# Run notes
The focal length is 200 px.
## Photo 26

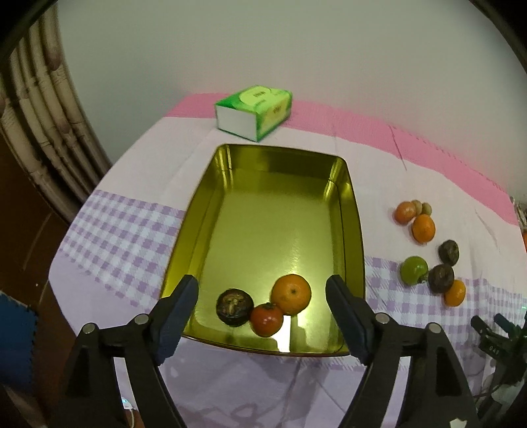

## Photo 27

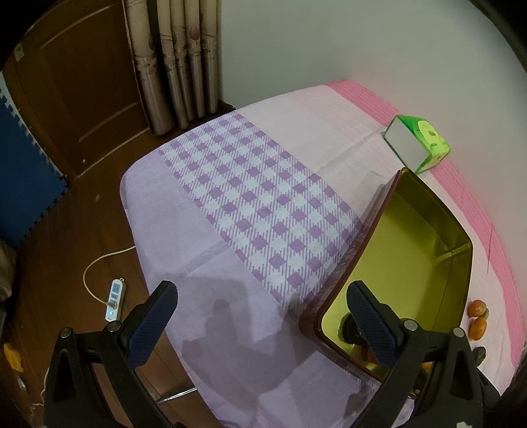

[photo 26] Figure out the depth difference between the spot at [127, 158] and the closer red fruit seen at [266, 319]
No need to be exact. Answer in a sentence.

That's about 170 millimetres.

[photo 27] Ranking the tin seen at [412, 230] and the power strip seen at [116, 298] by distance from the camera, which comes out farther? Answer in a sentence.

The power strip is the more distant one.

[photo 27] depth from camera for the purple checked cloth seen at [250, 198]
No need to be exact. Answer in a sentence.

That's 225 millimetres.

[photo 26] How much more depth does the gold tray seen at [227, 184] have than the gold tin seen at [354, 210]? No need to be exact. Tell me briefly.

78 millimetres more distance.

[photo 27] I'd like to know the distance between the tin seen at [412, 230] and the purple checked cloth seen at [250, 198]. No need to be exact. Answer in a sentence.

I get 227 millimetres.

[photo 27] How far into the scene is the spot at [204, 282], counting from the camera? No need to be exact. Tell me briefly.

About 180 millimetres.

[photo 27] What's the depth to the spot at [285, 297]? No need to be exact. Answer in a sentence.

The camera is 181 millimetres from the spot at [285, 297].

